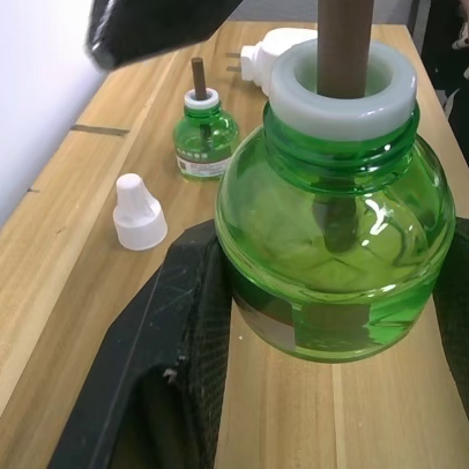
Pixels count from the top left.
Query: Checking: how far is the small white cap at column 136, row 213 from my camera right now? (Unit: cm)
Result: Roughly 25.2cm from the viewpoint.
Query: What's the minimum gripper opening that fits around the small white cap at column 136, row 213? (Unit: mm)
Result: Just about 26mm.
